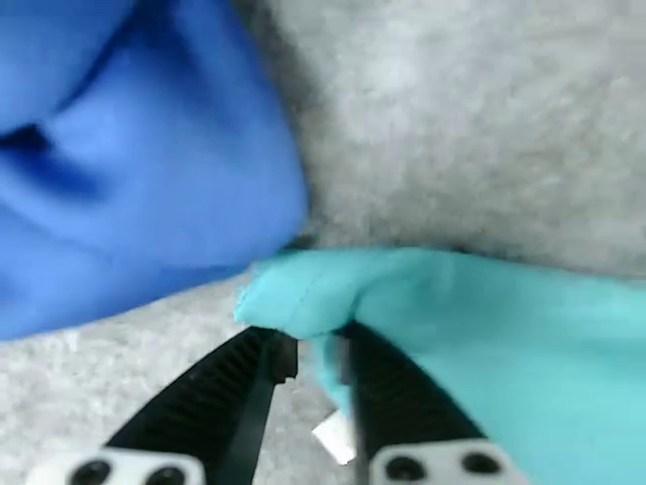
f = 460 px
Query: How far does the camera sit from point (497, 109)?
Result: 0.082 metres.
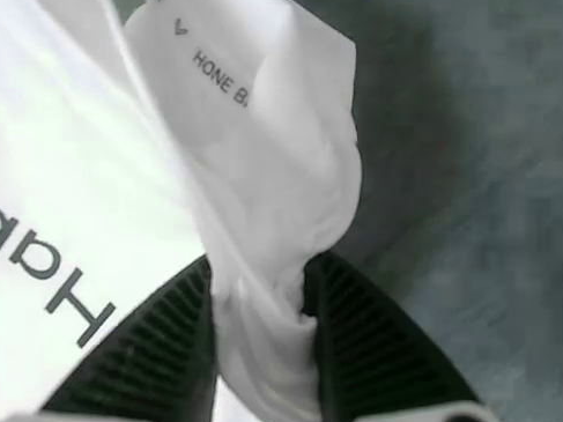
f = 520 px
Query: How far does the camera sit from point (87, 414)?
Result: 0.081 metres.
